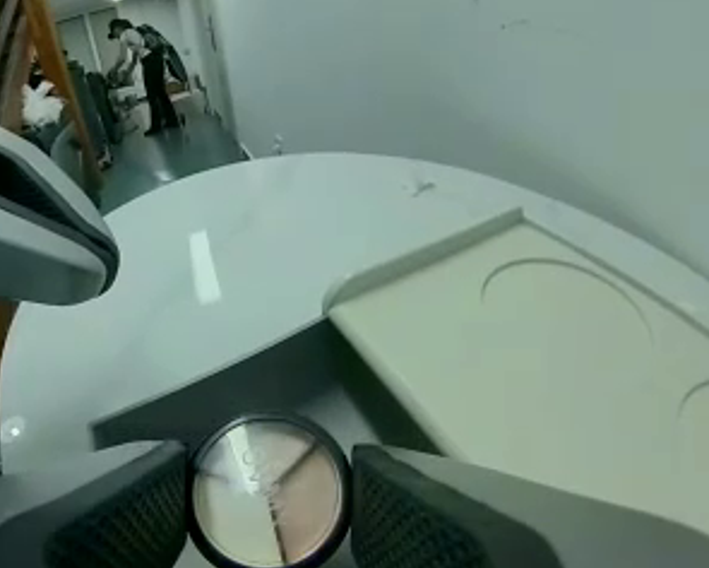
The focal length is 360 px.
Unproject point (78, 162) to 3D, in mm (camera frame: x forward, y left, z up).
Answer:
(1871, 1770, 812)

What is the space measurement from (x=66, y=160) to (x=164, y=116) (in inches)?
74.06

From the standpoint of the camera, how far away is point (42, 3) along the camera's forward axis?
1.50 meters

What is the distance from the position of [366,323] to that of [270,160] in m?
0.43

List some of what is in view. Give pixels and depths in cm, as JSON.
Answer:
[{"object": "small round compact", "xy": [267, 497], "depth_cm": 9.3}]

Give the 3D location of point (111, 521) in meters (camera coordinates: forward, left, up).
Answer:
(0.055, 0.046, -0.049)

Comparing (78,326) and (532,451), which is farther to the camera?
(78,326)

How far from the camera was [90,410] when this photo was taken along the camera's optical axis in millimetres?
186

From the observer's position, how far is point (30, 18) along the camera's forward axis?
1501 mm

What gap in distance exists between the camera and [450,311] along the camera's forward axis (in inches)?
6.55

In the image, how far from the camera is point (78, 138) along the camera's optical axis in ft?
6.26

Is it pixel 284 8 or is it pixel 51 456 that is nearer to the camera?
pixel 51 456

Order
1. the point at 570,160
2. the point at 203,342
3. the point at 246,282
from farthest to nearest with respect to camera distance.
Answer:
1. the point at 570,160
2. the point at 246,282
3. the point at 203,342

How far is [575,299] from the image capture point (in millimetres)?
174

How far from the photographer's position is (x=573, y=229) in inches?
14.20

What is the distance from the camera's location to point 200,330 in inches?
9.92

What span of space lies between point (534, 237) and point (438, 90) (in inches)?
18.34

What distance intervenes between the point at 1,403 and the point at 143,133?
13.476ft
